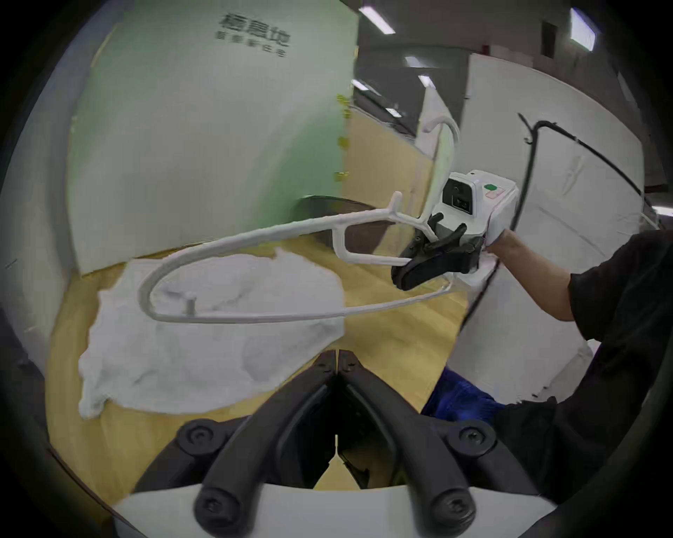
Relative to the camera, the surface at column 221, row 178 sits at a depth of 539 mm.
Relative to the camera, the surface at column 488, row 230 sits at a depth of 185 mm.
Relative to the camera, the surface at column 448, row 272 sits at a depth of 205 mm.
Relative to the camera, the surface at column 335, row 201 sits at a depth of 930 mm.
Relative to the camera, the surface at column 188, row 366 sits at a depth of 223 mm.
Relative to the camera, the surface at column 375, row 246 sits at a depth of 783 mm.
